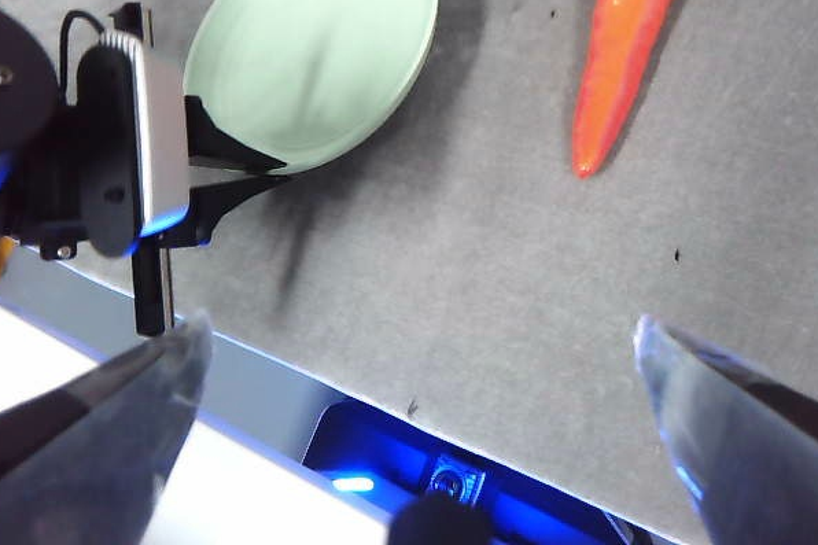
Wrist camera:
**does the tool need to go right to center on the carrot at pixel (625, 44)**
Yes

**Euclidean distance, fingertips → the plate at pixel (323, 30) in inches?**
It measures 13.7 in.

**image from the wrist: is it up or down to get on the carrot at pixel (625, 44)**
Move the hand up.

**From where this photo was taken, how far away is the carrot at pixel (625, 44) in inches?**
It's roughly 13.0 in from the lens.

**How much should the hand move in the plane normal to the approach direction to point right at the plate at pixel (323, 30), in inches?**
The gripper should go 2.9 in to the left and 1.4 in up.

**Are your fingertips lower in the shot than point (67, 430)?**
No.

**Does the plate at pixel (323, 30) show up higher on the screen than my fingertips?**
Yes.

